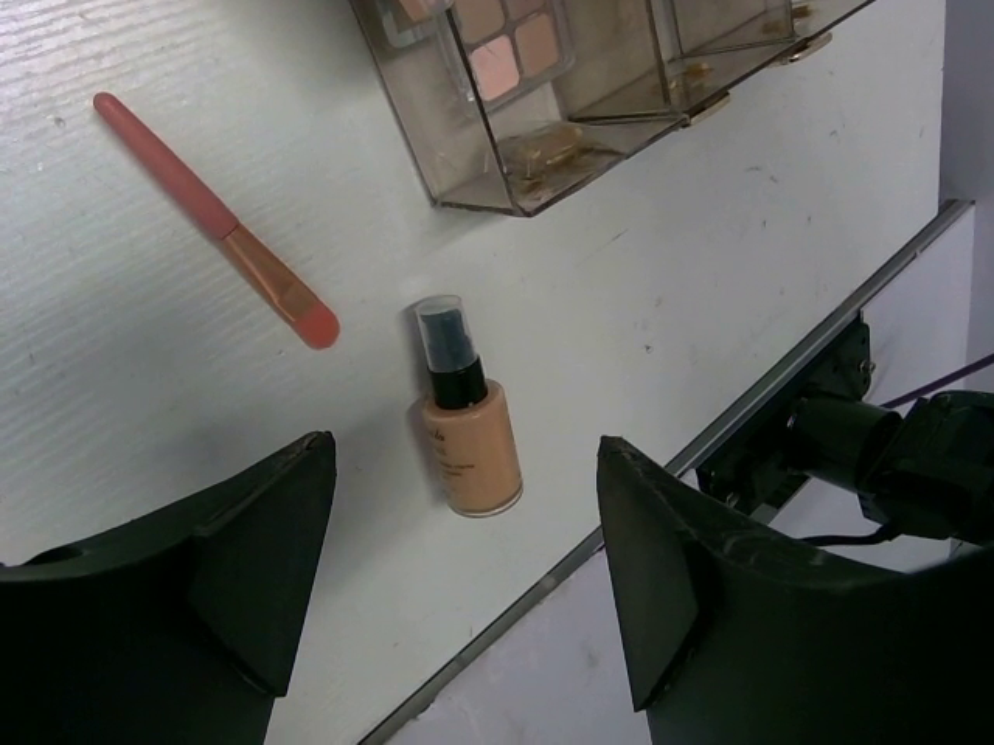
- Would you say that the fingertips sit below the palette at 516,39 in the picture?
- yes
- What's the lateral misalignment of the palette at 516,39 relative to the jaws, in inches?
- 0.6 inches right
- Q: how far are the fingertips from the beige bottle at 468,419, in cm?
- 10.0 centimetres
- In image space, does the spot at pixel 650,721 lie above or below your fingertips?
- below
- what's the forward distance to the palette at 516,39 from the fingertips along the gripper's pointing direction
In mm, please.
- 162 millimetres
